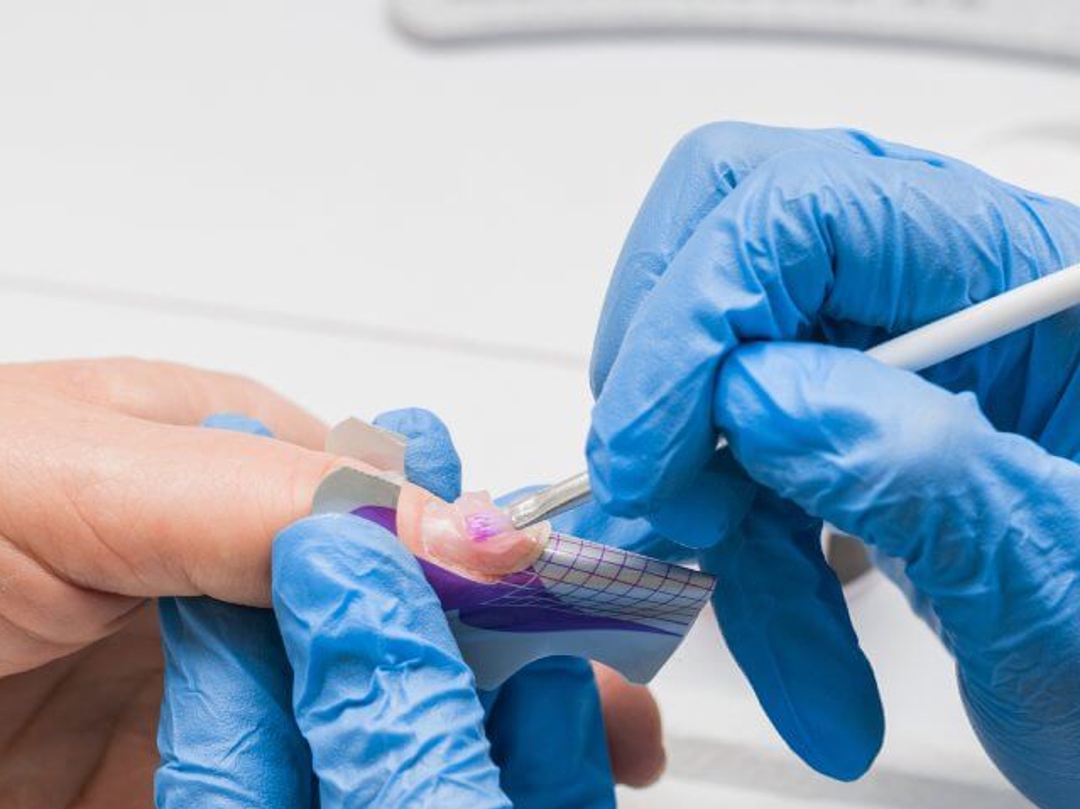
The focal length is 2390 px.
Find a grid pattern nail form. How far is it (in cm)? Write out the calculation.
Location: (621, 583)
Edges: (533, 563), (702, 605)
Apparent size = √((702 − 533)² + (605 − 563)²) = 174 px
Actual size ≈ 2.1 cm
Depth = focal length × actual size ÷ apparent size = 2390 × 2.1 ÷ 174 = 28.8 cm
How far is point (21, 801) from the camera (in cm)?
32.7
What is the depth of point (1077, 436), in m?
0.289
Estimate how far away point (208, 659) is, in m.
0.290
